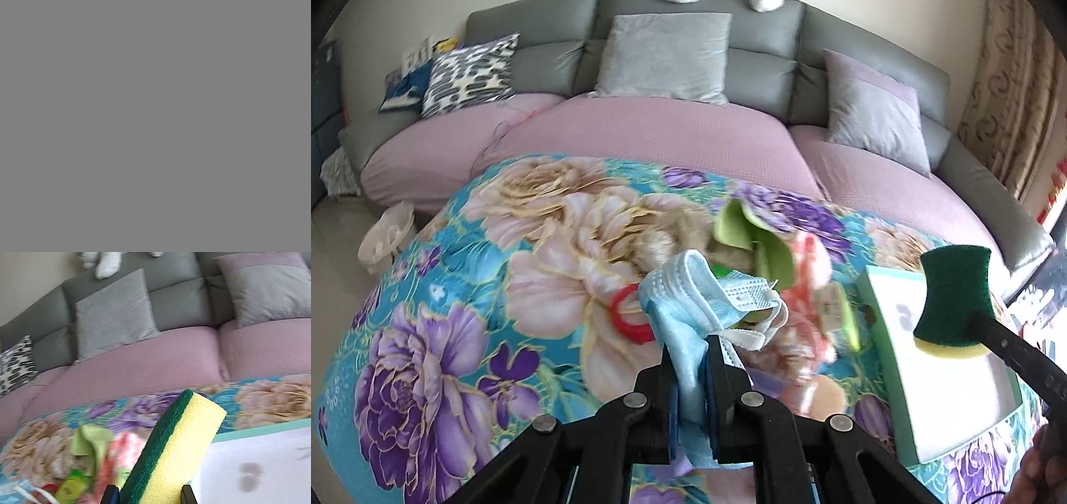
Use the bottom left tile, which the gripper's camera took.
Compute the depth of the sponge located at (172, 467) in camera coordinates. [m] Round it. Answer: Roughly 0.10 m
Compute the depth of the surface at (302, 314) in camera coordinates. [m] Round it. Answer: Roughly 0.63 m
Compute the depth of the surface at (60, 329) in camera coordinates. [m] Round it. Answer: Roughly 1.24 m
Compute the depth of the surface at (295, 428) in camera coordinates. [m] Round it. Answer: Roughly 0.24 m
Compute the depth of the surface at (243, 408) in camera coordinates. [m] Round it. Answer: Roughly 0.33 m
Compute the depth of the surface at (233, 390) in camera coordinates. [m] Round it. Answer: Roughly 0.39 m
